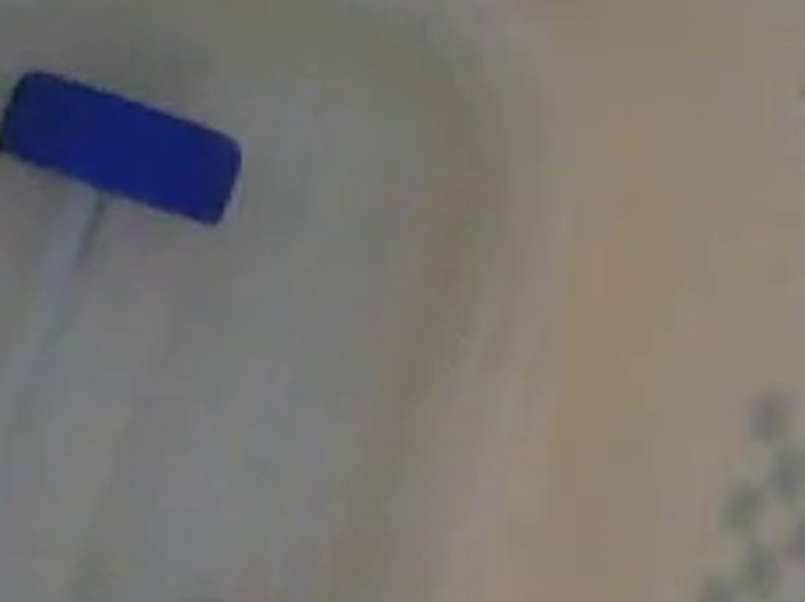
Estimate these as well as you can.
Determine the physical width of the dark-blue cap. 1.3 cm
Quick question, how long is the dark-blue cap? Looks like 3.6 cm.
